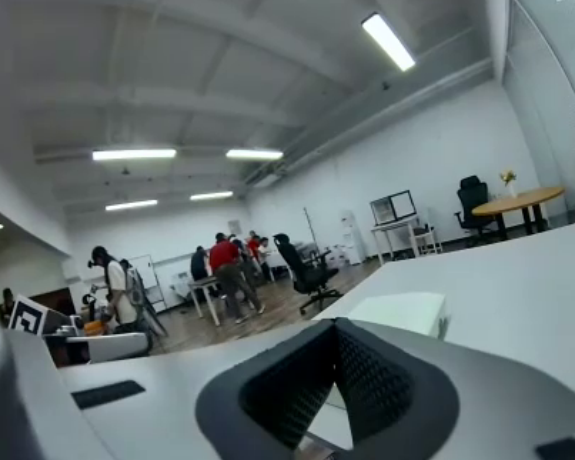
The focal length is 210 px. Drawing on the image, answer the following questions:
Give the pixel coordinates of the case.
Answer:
[400,310]

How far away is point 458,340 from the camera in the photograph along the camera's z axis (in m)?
0.344

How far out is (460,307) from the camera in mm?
450

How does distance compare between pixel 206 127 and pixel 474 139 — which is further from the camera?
pixel 206 127

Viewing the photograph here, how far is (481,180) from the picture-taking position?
2.480 m

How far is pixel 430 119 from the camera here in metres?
2.921

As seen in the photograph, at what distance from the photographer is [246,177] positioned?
249.24 inches

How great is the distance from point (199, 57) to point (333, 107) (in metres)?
2.967

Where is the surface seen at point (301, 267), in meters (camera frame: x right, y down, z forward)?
(0.164, 0.454, 2.601)

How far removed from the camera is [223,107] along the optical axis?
3.361 m

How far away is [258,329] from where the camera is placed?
274.1cm

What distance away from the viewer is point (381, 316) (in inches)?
19.37

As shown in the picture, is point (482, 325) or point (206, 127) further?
point (206, 127)

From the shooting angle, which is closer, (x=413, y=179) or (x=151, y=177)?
(x=413, y=179)

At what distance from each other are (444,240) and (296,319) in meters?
2.791

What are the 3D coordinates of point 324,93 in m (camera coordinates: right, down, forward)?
(0.640, -2.677, 3.759)

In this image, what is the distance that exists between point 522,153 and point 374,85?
251.9cm

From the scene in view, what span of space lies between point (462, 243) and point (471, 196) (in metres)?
0.796
